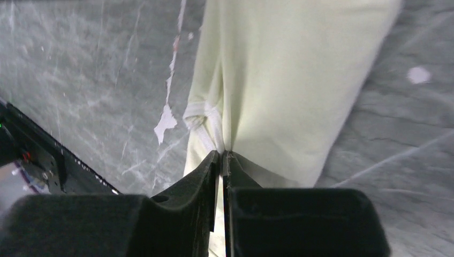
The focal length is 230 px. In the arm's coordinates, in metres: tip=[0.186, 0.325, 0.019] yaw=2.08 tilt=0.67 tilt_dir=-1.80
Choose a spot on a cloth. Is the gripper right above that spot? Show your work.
Cloth: pixel (287, 52)
Going straight down, the gripper lands at: (228, 150)
Gap right in the picture: about 0.036 m
Gap up in the picture: about 0.066 m
Picture right, in the arm's axes = (cos(yaw), sin(yaw)) = (cos(2.08), sin(2.08)) = (-0.487, 0.873)
Picture up, in the arm's axes = (-sin(yaw), cos(yaw)) = (-0.873, -0.487)
Move = gap right * picture right + gap up * picture up = 0.036 * (-0.487, 0.873) + 0.066 * (-0.873, -0.487) = (-0.075, -0.001) m
Goal = tip + move = (0.186, 0.325) + (-0.075, -0.001) = (0.111, 0.324) m
Distance to move = sqrt((-0.075)^2 + (-0.001)^2) = 0.075 m
Lined up (within 0.02 m)? 0.075 >= 0.02, so no
